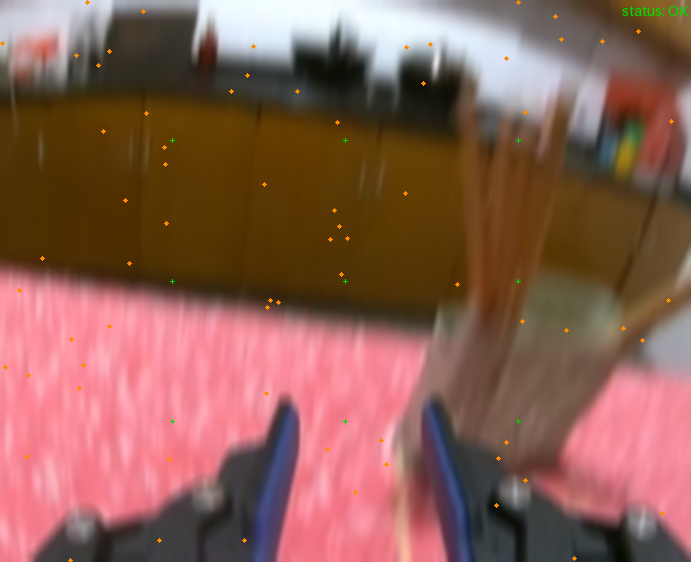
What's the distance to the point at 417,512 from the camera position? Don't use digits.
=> Twenty-seven centimetres
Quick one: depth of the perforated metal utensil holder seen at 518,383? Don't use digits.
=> Twenty-five centimetres
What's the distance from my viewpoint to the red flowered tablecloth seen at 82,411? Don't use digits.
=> Twenty-eight centimetres
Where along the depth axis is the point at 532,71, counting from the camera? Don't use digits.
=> One hundred seventy-two centimetres
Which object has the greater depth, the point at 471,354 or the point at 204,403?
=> The point at 204,403
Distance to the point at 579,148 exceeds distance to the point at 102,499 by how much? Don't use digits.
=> One hundred fifty-four centimetres
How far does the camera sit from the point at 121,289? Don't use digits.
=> One hundred forty-seven centimetres
